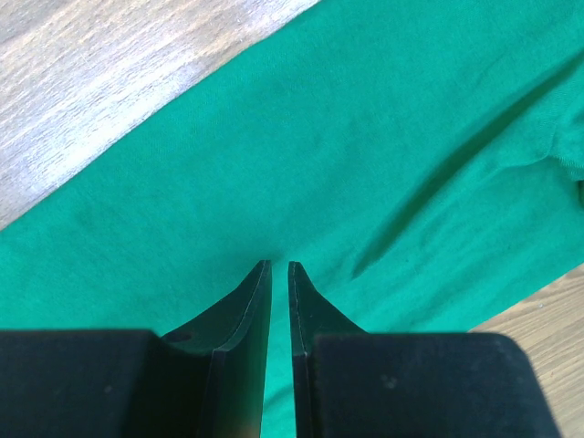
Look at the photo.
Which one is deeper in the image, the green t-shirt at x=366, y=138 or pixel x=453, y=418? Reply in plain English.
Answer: The green t-shirt at x=366, y=138, by depth.
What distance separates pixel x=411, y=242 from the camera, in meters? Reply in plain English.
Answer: Close to 0.186 m.
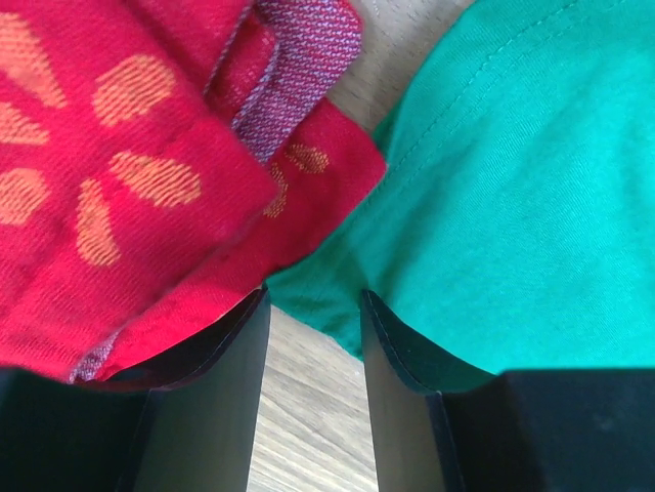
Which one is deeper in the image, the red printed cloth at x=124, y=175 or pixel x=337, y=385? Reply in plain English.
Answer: Pixel x=337, y=385, by depth.
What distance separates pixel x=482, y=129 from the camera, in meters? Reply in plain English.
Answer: Close to 0.116 m.
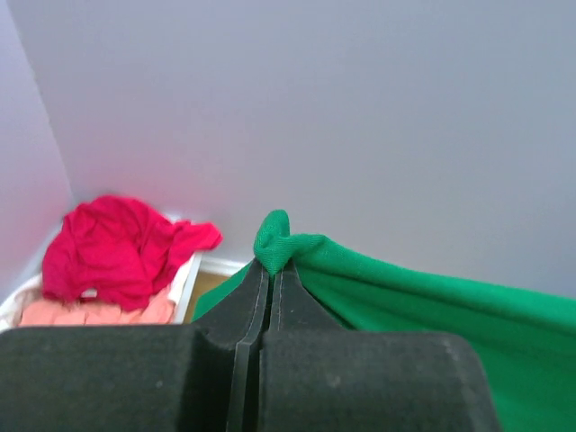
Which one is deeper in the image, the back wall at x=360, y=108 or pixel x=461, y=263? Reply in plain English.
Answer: Pixel x=461, y=263, by depth.
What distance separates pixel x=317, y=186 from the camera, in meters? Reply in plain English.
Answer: Close to 0.640 m.
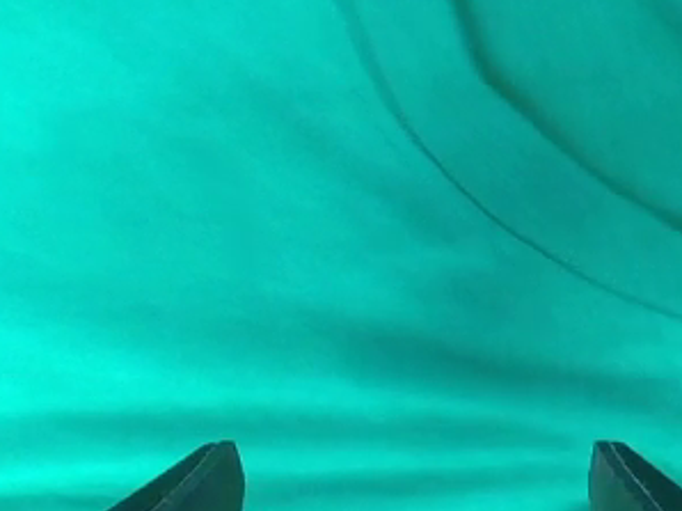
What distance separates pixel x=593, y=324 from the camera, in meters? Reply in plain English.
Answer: Close to 0.182 m.
